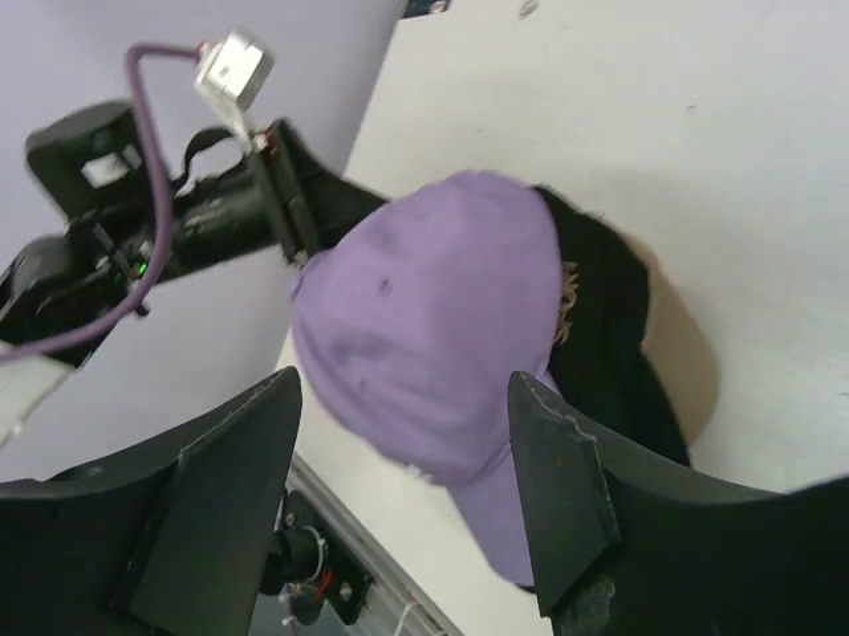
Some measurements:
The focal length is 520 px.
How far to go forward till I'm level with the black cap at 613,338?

The black cap at 613,338 is 0.090 m ahead.

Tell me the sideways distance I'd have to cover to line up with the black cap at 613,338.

Close to 0.107 m right.

